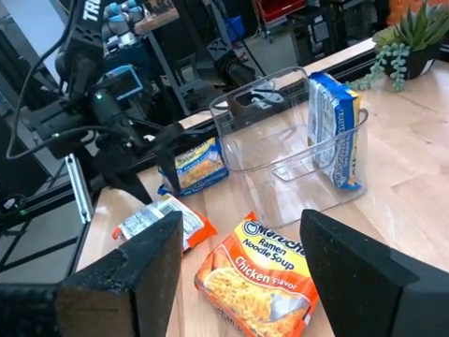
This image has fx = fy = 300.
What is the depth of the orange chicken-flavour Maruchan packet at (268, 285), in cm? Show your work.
Actual size ≈ 12.2 cm
Edges: (220, 243), (309, 321)
Apparent size = √((309 - 220)² + (321 - 243)²) = 118 px
Depth = focal length · actual size / apparent size = 300 · 12.2 / 118 = 31.0 cm
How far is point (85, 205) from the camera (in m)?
0.594
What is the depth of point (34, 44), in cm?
358.2
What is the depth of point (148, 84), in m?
2.875
